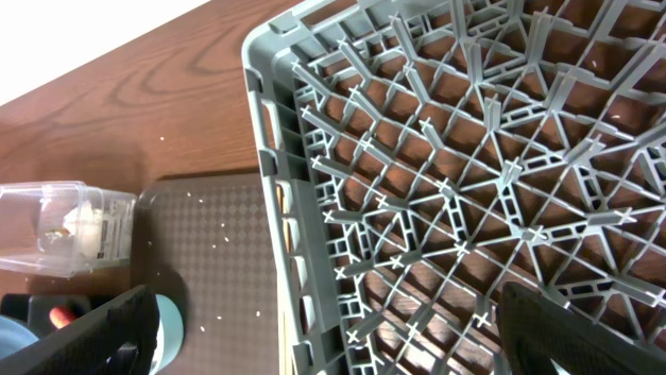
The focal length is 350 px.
If I drew a straight line from the spot at (461,87) to the spot at (27,316), how long would it be? Use a full sentence. -> A string stretched from the spot at (461,87) to the spot at (27,316) would measure 84.3 centimeters.
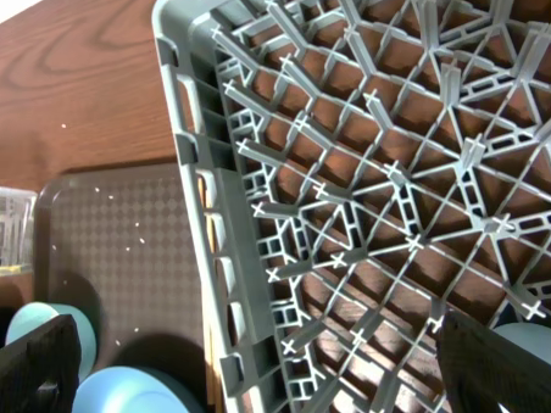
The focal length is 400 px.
If I drew a straight line from the spot at (541,294) to the spot at (11,403), how long would it be? Use a full sentence. -> A string stretched from the spot at (541,294) to the spot at (11,403) would measure 33.8 centimeters.
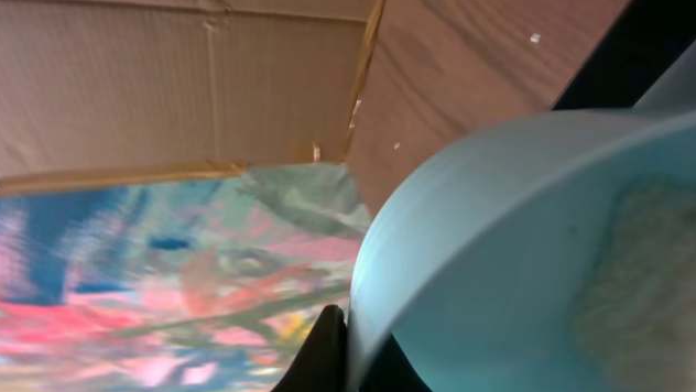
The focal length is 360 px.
If I drew a straight line from the spot at (120,361) to the spot at (363,348), how long would it be? Use a full sentence. -> A string stretched from the spot at (120,361) to the spot at (363,348) would measure 96.0 centimeters.
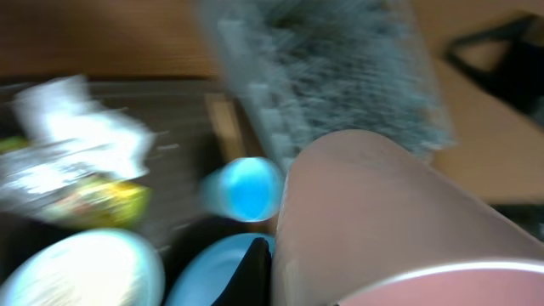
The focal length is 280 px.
If I drew a straight line from the spot at (65,51) to the spot at (356,105), how long would it be? Use a full sentence. -> A string stretched from the spot at (65,51) to the spot at (356,105) would measure 51.2 centimeters.
